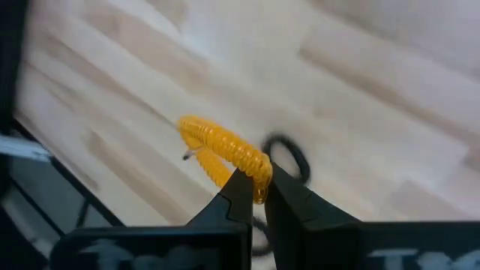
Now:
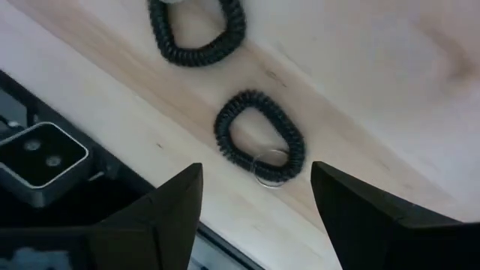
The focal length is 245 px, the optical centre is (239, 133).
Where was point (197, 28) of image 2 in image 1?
[256, 241]
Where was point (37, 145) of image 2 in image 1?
out of view
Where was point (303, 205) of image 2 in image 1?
out of view
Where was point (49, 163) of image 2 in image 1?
out of view
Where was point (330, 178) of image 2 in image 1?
on the gripper
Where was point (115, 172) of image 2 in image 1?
out of view
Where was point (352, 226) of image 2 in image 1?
on the gripper
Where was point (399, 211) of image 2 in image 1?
on the gripper
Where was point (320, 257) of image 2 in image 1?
out of view
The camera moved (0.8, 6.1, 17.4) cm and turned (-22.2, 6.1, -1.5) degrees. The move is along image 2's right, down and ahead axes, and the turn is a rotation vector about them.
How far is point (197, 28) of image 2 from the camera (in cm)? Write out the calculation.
Same point in image 1: (256, 241)
Lens distortion: small
Corrected for the turn = (256, 241) rotated by (22.2, -6.1, 1.5) degrees = (228, 140)
Parallax in y = 140 − 28 = 112 px
Pixels from centre = 140 − 133 = 7 px
Depth = (focal length × move down − pixels from centre × move ahead) ÷ parallax = (245 × 6.1 − 7 × 17.4) ÷ 112 = (1494.5 − 121.8) ÷ 112 = 1372.7 ÷ 112 = 12.3 cm
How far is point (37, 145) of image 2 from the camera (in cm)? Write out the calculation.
Same point in image 1: out of view, so can't triangulate
Depth ≈ 17.0 cm
